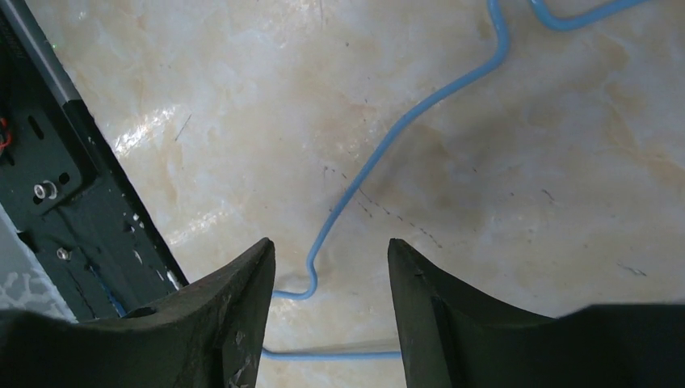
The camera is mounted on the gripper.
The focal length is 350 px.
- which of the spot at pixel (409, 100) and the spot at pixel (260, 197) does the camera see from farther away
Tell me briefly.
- The spot at pixel (260, 197) sits farther back.
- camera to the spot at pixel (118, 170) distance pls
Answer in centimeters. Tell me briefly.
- It's roughly 22.3 cm from the lens.
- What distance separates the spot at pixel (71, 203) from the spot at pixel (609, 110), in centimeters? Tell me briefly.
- That's roughly 31.0 cm.
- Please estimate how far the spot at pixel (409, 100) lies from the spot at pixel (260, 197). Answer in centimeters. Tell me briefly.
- The distance is about 9.4 cm.
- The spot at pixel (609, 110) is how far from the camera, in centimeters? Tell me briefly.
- I'd estimate 13.0 cm.
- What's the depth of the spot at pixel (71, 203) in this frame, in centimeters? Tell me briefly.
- About 23.9 cm.
